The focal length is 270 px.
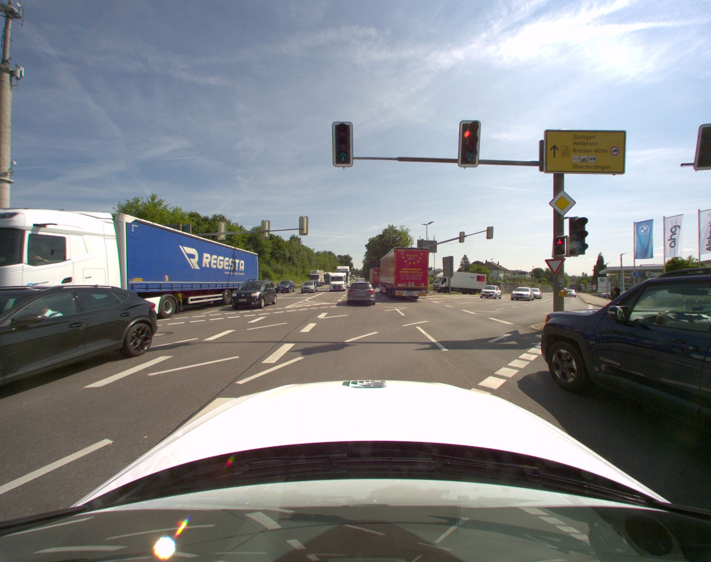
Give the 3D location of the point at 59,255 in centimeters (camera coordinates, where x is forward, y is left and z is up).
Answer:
(810, 916, 72)

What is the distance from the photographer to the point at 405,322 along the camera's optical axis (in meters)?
9.86

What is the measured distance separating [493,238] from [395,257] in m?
9.39

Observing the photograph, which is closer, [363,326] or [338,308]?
[363,326]

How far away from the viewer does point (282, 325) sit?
8.99 m

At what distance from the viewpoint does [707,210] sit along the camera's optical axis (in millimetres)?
21687

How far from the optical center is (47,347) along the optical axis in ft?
13.0

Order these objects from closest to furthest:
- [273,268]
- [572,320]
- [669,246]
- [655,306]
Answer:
[655,306] < [572,320] < [669,246] < [273,268]

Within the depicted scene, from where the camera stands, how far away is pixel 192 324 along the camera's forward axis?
392 inches

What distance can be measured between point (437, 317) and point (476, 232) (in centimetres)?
1533

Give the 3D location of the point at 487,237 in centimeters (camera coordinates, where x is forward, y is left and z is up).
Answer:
(2241, -1067, 347)

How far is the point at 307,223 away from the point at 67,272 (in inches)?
494

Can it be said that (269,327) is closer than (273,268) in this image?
Yes

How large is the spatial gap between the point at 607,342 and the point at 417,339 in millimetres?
4175

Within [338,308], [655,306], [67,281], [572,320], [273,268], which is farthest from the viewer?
[273,268]

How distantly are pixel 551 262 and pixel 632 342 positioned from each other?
6.63 metres

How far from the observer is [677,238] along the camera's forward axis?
75.7 feet

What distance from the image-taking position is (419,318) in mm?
10601

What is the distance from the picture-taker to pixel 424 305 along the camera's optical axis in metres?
16.7

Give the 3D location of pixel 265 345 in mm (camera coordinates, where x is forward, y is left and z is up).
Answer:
(6326, 2251, -1550)

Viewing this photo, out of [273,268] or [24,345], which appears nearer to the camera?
[24,345]

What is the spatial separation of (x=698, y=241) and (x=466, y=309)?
78.1 feet

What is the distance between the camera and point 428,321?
9.90m
